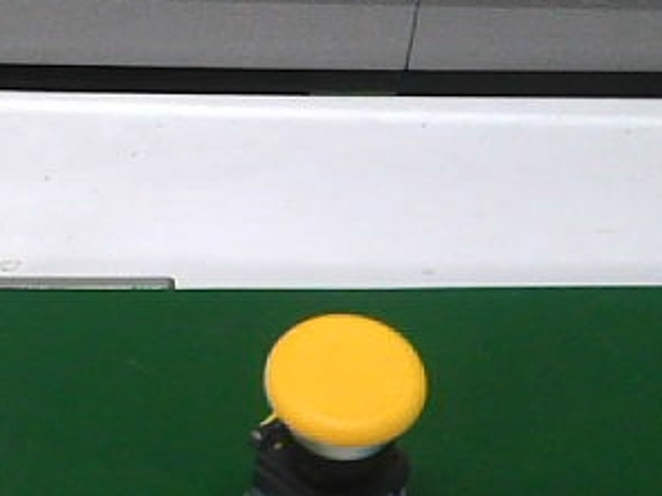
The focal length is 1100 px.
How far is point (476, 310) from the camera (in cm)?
36.8
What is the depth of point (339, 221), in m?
0.49
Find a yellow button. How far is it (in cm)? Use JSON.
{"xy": [344, 375], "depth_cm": 26.9}
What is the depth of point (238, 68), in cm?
54.1
